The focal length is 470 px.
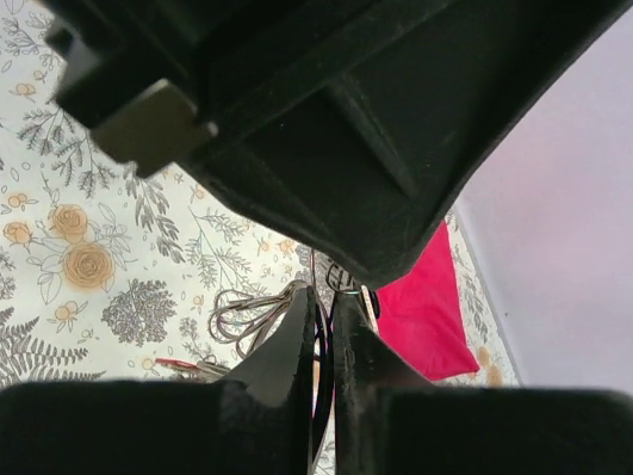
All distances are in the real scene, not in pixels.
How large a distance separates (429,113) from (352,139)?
14 millimetres

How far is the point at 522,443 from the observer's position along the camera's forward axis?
3.1 cm

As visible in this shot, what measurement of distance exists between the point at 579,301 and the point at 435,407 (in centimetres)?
72.3

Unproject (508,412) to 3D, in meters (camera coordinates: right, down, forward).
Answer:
(0.014, 0.012, 0.032)

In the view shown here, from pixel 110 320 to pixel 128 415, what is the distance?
0.404 meters

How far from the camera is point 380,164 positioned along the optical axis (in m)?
0.086

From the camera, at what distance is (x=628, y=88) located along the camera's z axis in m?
0.537

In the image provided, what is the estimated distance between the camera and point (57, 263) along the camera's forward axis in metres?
0.386

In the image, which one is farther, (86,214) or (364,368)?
(86,214)

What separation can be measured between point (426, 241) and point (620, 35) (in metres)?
0.577

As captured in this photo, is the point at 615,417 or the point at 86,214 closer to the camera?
the point at 615,417

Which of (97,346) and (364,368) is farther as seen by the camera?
(97,346)

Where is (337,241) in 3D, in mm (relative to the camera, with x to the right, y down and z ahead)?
(5, 1, 104)

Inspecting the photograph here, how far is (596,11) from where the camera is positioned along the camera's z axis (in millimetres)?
65

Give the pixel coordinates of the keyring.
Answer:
(248, 310)

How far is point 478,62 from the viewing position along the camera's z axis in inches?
2.96

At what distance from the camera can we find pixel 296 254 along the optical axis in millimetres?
530

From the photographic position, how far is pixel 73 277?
0.390m
